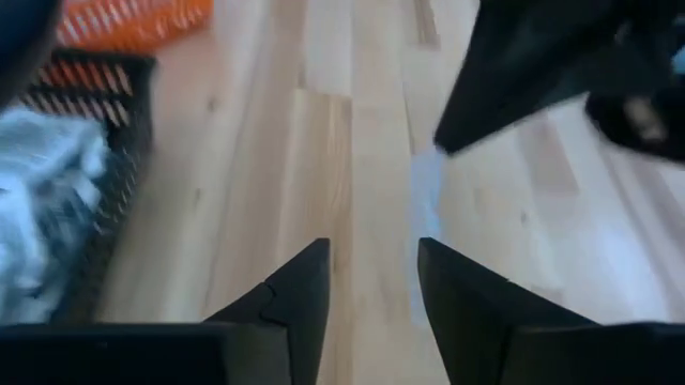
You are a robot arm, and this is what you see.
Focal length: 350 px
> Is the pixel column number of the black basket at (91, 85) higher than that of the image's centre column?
no
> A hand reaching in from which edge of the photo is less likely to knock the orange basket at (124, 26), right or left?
right
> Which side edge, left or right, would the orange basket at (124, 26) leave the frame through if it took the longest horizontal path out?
right
